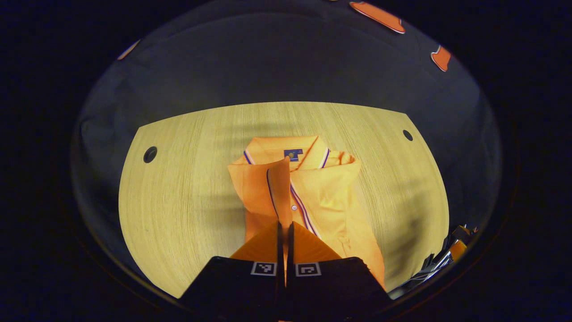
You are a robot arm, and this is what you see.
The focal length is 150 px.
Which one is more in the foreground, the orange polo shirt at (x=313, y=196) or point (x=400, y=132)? orange polo shirt at (x=313, y=196)
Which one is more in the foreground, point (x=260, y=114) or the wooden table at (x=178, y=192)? wooden table at (x=178, y=192)
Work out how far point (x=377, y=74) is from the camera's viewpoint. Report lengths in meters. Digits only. 0.260
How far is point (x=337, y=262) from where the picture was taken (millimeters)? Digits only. 63
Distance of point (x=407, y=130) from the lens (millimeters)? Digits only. 408
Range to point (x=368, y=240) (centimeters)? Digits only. 22.5
